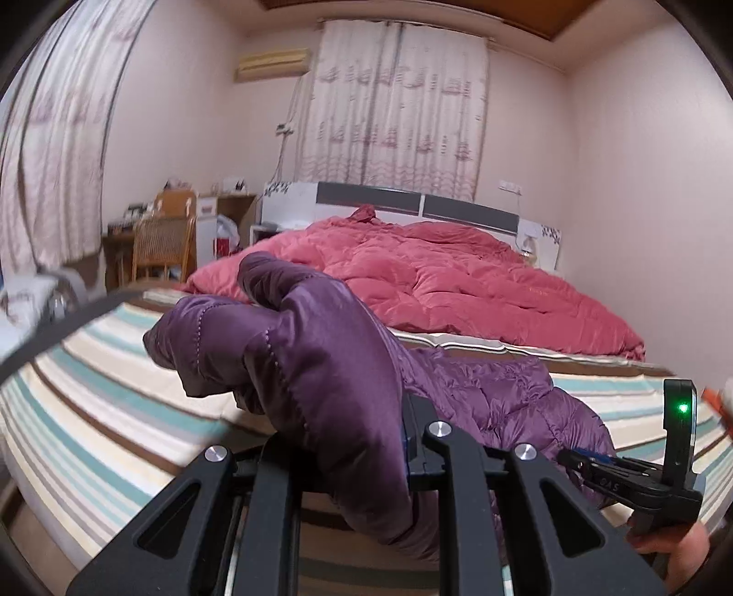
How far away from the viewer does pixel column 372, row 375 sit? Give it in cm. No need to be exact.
About 8 cm.
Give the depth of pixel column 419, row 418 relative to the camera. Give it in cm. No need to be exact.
About 9 cm.
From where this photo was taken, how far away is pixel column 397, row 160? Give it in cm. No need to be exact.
About 217 cm.
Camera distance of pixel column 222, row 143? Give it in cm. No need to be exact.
About 222 cm.
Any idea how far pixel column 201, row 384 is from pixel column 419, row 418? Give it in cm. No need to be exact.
About 8 cm.
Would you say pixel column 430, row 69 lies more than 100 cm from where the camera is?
Yes.
